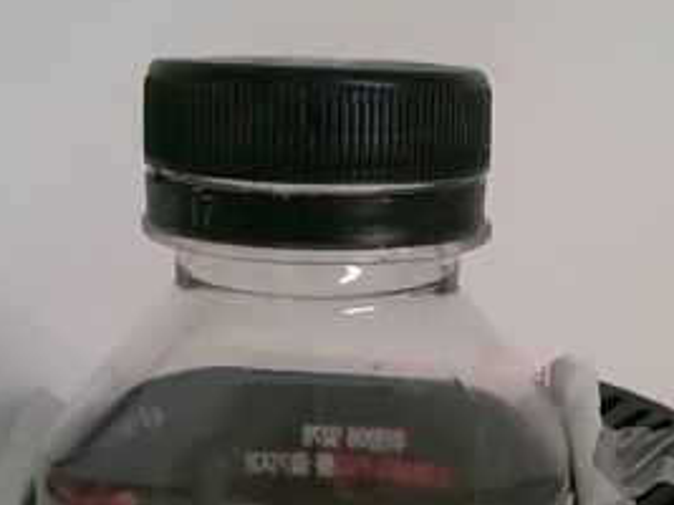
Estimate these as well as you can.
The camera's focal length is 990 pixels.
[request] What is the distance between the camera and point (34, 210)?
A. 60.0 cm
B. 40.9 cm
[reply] A
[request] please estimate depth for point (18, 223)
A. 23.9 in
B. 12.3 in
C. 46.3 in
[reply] A
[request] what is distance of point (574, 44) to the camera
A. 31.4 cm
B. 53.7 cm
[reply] B
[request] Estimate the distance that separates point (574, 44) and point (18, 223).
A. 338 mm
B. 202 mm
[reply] A
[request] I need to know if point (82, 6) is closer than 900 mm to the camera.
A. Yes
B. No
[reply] A
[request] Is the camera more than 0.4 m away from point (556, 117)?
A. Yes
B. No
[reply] A
